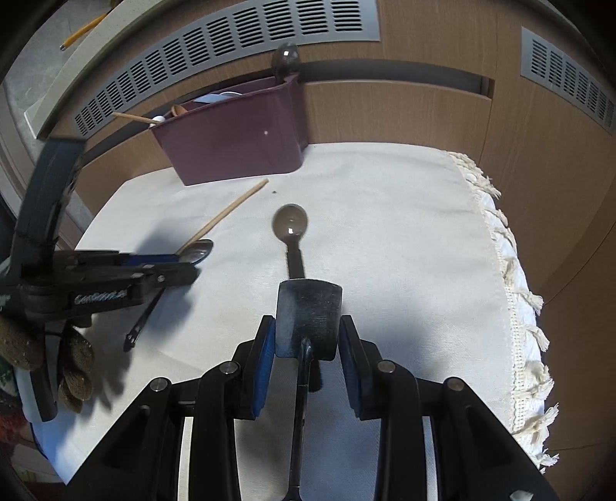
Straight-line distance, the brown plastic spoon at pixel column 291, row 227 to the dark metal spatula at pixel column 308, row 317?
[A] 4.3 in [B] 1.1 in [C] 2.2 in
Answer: A
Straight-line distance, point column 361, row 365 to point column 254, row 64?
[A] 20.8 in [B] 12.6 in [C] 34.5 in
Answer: B
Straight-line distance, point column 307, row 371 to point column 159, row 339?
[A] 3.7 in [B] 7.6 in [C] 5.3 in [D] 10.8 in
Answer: C
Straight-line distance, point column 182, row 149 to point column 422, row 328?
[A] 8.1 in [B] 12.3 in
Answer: B
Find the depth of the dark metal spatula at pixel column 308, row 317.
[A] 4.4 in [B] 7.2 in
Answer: A
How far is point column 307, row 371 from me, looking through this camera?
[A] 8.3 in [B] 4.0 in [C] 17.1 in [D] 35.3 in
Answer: B
